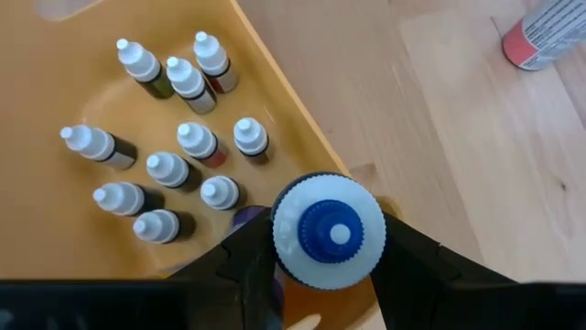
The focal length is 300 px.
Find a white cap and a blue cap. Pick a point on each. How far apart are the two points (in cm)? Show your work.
White cap: pixel (156, 227), depth ≈ 15.8 cm
Blue cap: pixel (330, 229), depth ≈ 7.0 cm
Gap in the image plane ≈ 8.5 cm
Depth gap = 15.8 - 7.0 = 8.8 cm
Straight-line distance = √(gap in the image plane² + depth gap²) = √(8.5² + 8.8²) = 12.2 cm
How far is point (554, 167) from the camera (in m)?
0.189
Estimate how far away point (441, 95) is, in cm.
20.1
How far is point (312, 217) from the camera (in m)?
0.071
